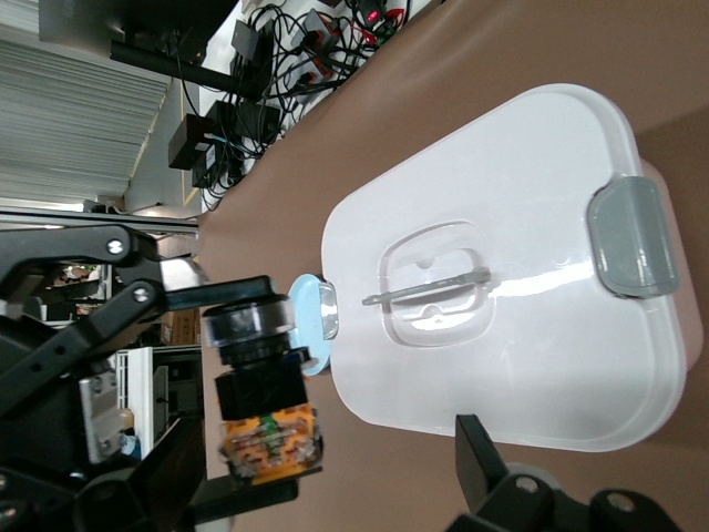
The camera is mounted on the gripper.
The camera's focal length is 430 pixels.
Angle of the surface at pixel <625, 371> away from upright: 88°
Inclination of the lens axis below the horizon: 36°
